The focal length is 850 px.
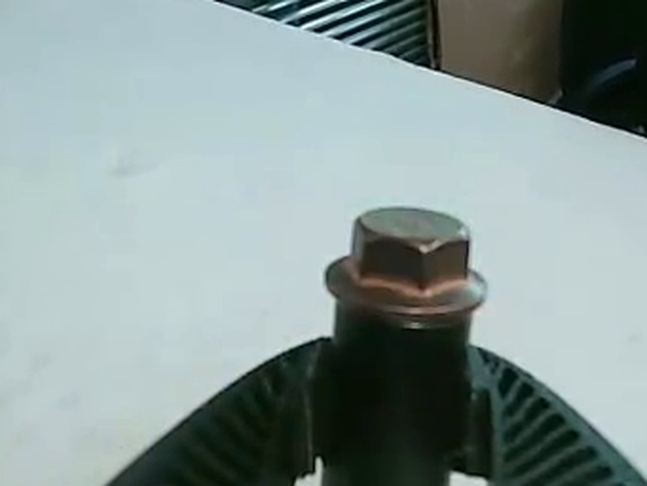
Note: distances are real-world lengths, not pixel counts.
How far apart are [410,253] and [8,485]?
0.20m

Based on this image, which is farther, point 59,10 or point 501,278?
point 59,10

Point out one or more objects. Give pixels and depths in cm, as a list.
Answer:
- black sleeve [389, 426]: 11.9 cm
- copper bolt [405, 259]: 11.5 cm

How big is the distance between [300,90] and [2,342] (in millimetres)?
252

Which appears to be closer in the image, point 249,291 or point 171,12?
point 249,291

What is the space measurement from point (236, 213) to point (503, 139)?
0.16m

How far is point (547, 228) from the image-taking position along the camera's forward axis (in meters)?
0.38

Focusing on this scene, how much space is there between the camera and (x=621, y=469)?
99 mm

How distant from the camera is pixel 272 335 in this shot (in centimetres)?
32.3

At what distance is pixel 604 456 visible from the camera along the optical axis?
0.10 metres

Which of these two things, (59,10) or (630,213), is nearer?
(630,213)

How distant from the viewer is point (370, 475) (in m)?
0.12

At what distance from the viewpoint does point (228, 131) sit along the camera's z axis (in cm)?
47.2

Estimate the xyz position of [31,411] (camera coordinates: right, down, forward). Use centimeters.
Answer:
(-9.6, 5.5, 29.8)

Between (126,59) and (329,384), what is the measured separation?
18.71 inches

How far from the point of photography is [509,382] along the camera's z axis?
0.398ft

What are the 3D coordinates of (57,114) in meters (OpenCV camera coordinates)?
(-0.145, -0.071, 0.493)

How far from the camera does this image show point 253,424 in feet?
0.36
